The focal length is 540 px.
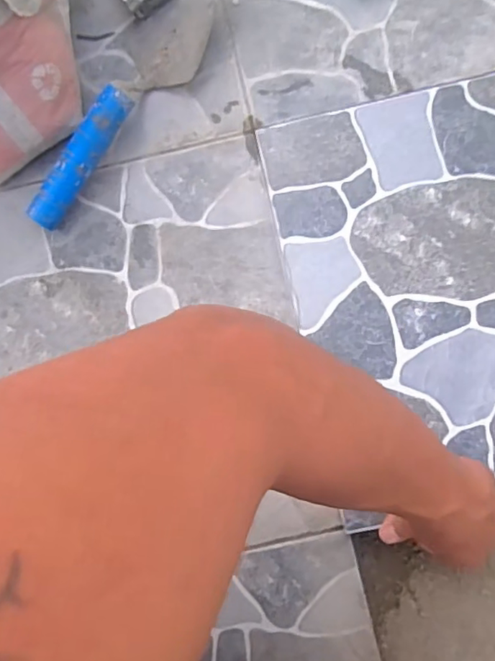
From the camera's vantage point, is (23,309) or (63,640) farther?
(23,309)

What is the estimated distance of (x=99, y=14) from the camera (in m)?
0.56

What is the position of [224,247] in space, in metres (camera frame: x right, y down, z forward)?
(-0.024, -0.083, 0.536)

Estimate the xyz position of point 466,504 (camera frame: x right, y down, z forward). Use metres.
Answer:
(0.141, 0.112, 0.358)

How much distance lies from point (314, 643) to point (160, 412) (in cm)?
45.3

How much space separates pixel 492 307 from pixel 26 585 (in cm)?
50.4

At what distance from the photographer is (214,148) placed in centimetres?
54.1

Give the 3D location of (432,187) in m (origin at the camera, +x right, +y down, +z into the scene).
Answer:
(0.177, -0.138, 0.528)

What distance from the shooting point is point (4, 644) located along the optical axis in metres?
0.09

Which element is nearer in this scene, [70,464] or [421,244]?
[70,464]

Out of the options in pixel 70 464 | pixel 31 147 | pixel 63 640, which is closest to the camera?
pixel 63 640

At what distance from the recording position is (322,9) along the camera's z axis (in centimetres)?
55.3

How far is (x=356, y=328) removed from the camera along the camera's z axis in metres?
0.52

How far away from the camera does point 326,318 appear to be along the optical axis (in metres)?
0.52

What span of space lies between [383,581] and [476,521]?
0.20m

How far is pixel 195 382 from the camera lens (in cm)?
17.2

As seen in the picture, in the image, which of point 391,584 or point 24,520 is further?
point 391,584

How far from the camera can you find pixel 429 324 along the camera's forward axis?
519mm

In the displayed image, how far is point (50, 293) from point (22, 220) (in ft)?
0.26

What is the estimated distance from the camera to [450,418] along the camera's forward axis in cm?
51.4

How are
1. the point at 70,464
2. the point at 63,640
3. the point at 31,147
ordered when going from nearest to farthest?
the point at 63,640 < the point at 70,464 < the point at 31,147

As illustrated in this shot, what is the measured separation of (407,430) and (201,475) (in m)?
0.16

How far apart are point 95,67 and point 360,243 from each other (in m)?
0.33
